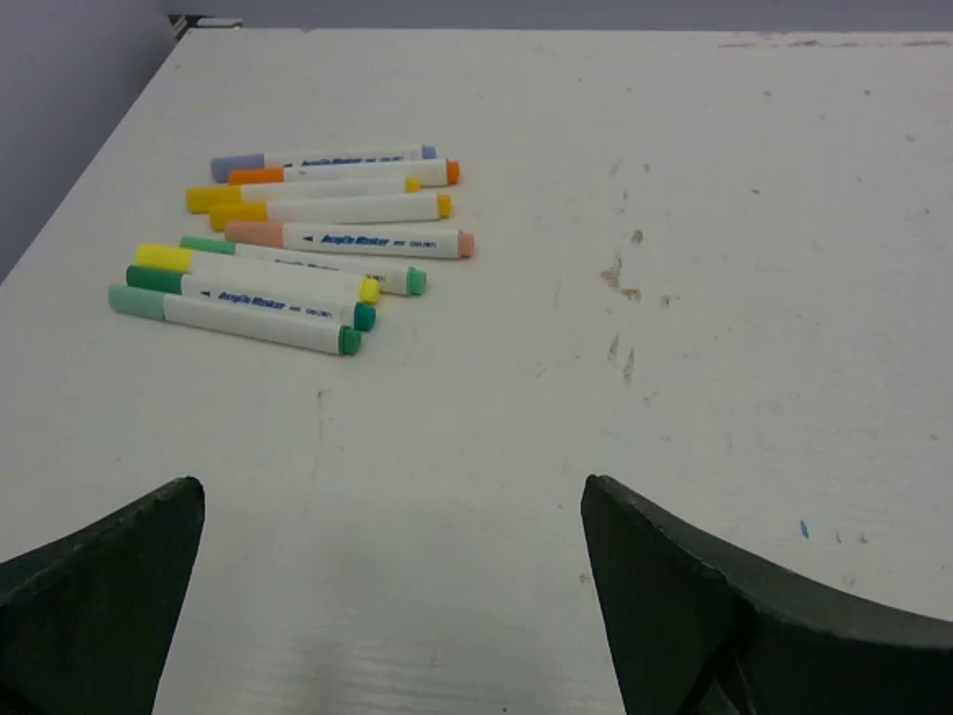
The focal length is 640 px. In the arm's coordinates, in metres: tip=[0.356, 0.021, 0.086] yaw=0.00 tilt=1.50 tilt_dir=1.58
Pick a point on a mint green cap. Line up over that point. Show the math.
Mint green cap: at (146, 299)
Going straight down, the gripper lands at: (435, 601)
Gap right in the picture ≈ -0.131 m
Gap up in the picture ≈ 0.137 m
Picture right, in the arm's axes = (cos(yaw), sin(yaw)) = (cos(0.00), sin(0.00)) = (1.000, 0.000)
Picture up, in the arm's axes = (-sin(yaw), cos(yaw)) = (0.000, 1.000)
Move = gap right × picture right + gap up × picture up = -0.131 × (1.000, 0.000) + 0.137 × (0.000, 1.000) = (-0.131, 0.137) m
Goal = tip + move = (0.356, 0.021) + (-0.131, 0.137) = (0.225, 0.158) m
Length of the move = √((-0.131)² + 0.137²) = 0.190 m
Lined up before the move (within 0.02 m)? 0.190 ≥ 0.02, so no
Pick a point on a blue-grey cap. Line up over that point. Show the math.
Blue-grey cap: at (240, 164)
Going straight down, the gripper lands at: (435, 601)
Gap right in the picture ≈ -0.105 m
Gap up in the picture ≈ 0.234 m
Picture right, in the arm's axes = (cos(yaw), sin(yaw)) = (cos(0.00), sin(0.00)) = (1.000, 0.000)
Picture up, in the arm's axes = (-sin(yaw), cos(yaw)) = (0.000, 1.000)
Move = gap right × picture right + gap up × picture up = -0.105 × (1.000, 0.000) + 0.234 × (0.000, 1.000) = (-0.105, 0.234) m
Goal = tip + move = (0.356, 0.021) + (-0.105, 0.234) = (0.251, 0.255) m
Length of the move = √((-0.105)² + 0.234²) = 0.256 m
Lined up before the move (within 0.02 m)? 0.256 ≥ 0.02, so no
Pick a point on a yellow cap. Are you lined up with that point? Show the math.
Yellow cap: at (163, 256)
Going straight down, the gripper lands at: (435, 601)
Gap right in the picture ≈ -0.129 m
Gap up in the picture ≈ 0.162 m
Picture right, in the arm's axes = (cos(yaw), sin(yaw)) = (cos(0.00), sin(0.00)) = (1.000, 0.000)
Picture up, in the arm's axes = (-sin(yaw), cos(yaw)) = (0.000, 1.000)
Move = gap right × picture right + gap up × picture up = -0.129 × (1.000, 0.000) + 0.162 × (0.000, 1.000) = (-0.129, 0.162) m
Goal = tip + move = (0.356, 0.021) + (-0.129, 0.162) = (0.227, 0.183) m
Length of the move = √((-0.129)² + 0.162²) = 0.207 m
Lined up (within 0.02 m)? 0.207 ≥ 0.02, so no
